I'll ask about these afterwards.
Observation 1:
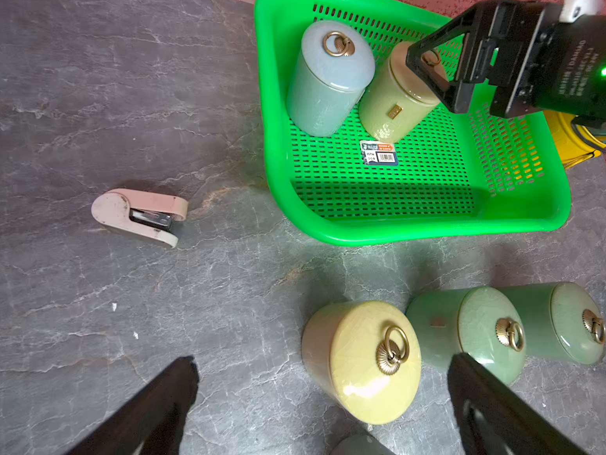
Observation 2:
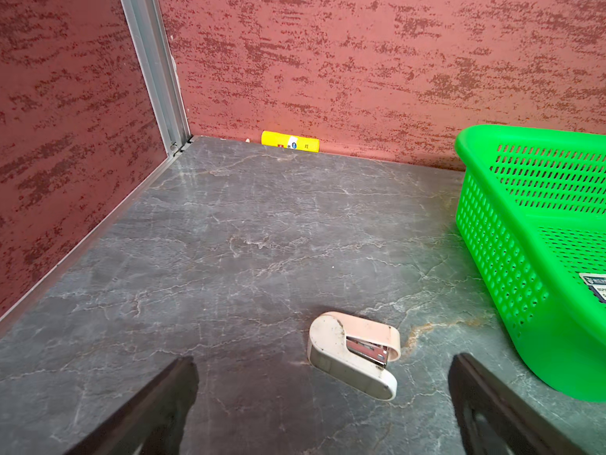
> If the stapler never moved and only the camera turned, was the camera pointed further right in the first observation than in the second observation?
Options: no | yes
yes
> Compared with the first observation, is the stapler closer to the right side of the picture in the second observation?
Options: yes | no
yes
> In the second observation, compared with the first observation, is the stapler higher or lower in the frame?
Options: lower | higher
lower
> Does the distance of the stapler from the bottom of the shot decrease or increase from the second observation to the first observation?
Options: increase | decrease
increase
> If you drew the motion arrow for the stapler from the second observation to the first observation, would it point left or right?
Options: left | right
left
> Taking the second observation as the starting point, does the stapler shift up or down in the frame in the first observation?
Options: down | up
up
